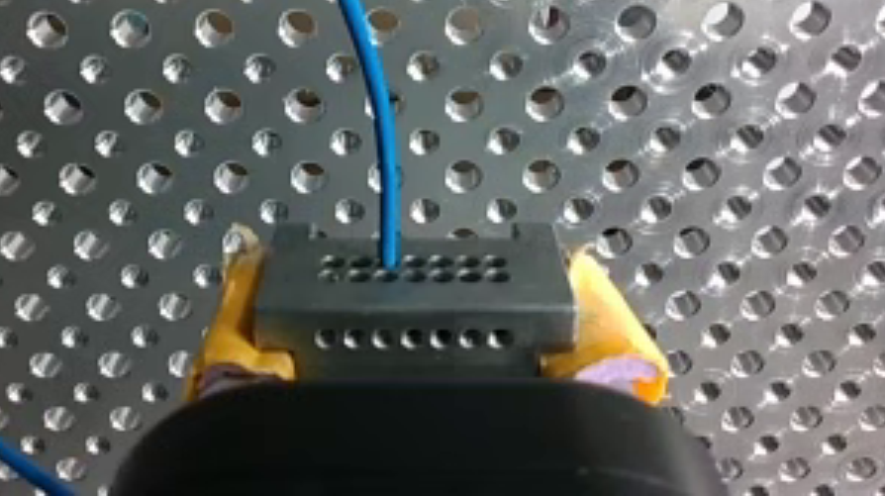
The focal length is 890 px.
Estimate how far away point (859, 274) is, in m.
0.242
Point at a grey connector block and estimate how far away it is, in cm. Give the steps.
Position in the image: (458, 316)
Edge pixels: (256, 304), (571, 300)
Size in the image = √((571 - 256)² + (304 - 300)²) = 315 px
Physical size ≈ 4.1 cm
Depth = focal length × physical size / size in the image = 890 × 4.1 / 315 = 11.6 cm
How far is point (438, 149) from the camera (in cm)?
22.8
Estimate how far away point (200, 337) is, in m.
0.255
